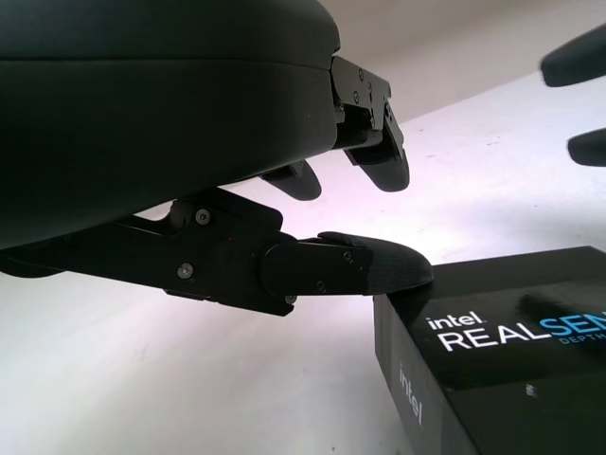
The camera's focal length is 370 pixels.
**Camera distance of pixel (448, 82)? Give it in cm. Number only.**
44.9

